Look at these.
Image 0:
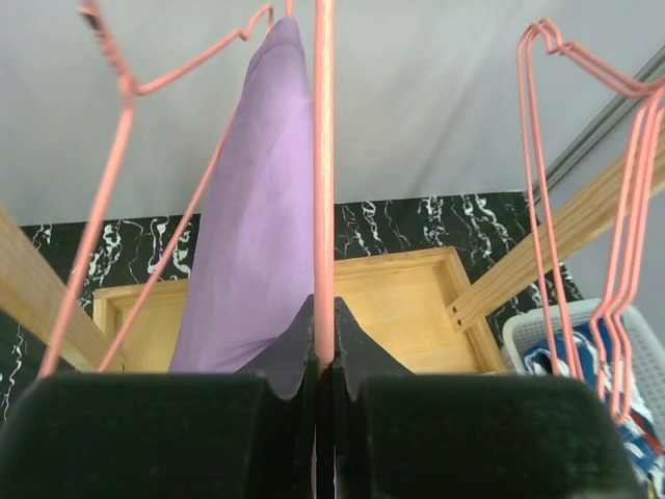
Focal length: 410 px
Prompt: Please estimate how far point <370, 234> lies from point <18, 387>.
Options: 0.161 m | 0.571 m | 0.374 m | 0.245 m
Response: 0.571 m

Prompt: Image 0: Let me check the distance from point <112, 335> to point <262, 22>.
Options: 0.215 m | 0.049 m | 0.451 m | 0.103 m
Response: 0.451 m

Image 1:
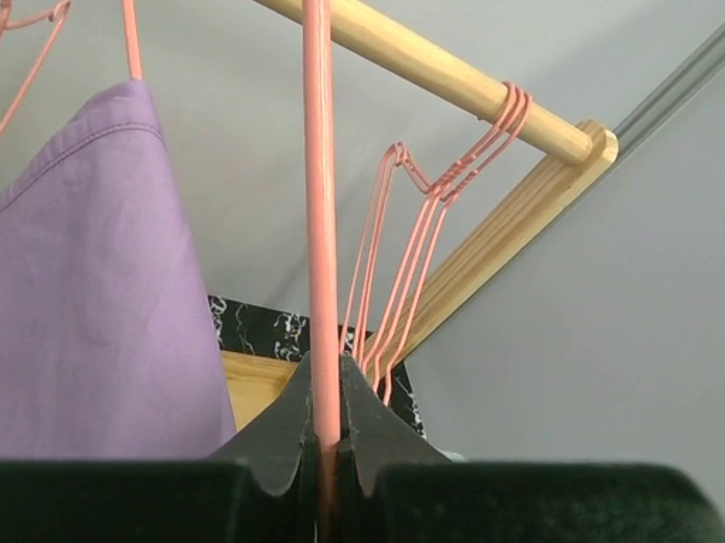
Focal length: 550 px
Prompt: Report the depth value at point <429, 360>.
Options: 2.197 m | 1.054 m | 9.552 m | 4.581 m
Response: 1.054 m

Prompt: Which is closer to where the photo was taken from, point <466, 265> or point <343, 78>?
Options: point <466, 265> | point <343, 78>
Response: point <466, 265>

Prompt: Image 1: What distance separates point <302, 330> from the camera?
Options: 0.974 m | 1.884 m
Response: 0.974 m

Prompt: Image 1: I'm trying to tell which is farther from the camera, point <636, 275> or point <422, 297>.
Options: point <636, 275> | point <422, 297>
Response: point <636, 275>

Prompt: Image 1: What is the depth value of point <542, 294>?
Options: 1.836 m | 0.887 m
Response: 0.887 m

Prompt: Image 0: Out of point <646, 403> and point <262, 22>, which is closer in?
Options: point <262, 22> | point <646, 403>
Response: point <262, 22>

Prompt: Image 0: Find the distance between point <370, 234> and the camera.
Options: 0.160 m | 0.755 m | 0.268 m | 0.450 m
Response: 0.755 m

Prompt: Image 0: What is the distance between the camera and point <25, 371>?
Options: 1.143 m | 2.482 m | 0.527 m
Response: 0.527 m

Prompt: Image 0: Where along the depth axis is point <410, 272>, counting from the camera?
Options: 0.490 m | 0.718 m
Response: 0.718 m

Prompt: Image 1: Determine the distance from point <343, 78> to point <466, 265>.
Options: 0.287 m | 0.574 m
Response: 0.287 m

